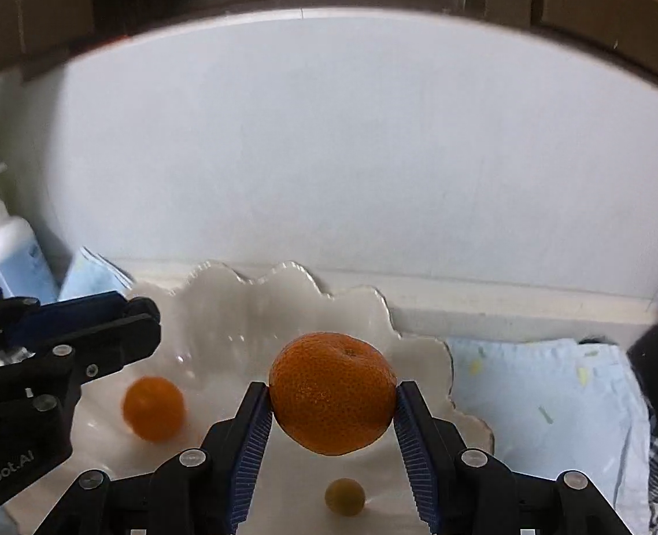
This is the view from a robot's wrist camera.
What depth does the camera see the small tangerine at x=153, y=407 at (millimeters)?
195 mm
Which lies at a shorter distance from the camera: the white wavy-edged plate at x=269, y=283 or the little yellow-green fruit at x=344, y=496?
The little yellow-green fruit
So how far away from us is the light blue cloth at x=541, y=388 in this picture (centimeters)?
22.9 cm
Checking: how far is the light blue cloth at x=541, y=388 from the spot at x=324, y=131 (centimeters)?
24.4 cm
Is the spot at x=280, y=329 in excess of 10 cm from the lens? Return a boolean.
True
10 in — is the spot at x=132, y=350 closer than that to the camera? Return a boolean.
True
